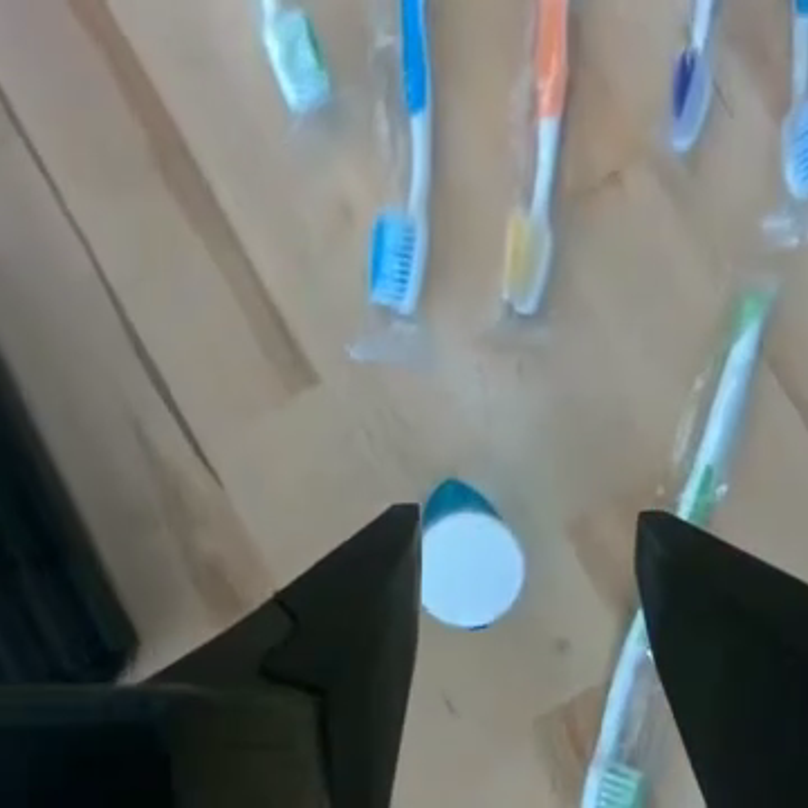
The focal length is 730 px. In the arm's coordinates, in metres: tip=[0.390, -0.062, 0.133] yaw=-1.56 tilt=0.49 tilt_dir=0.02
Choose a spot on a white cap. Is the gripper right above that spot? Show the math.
White cap: at (474, 568)
Where the gripper would land: (508, 531)
Gap right in the picture ≈ -0.008 m
Gap up in the picture ≈ -0.009 m
Picture right, in the arm's axes = (cos(yaw), sin(yaw)) = (cos(-1.56), sin(-1.56)) = (0.011, -1.000)
Picture up, in the arm's axes = (-sin(yaw), cos(yaw)) = (1.000, 0.011)
Move = gap right · picture right + gap up · picture up = -0.008 · (0.011, -1.000) + (-0.009) · (1.000, 0.011) = (-0.009, 0.008) m
Target = tip + move = (0.390, -0.062) + (-0.009, 0.008) = (0.381, -0.054) m
Distance to move = √((-0.009)² + 0.008²) = 0.012 m
Lined up (within 0.02 m)? 0.012 < 0.02, so yes
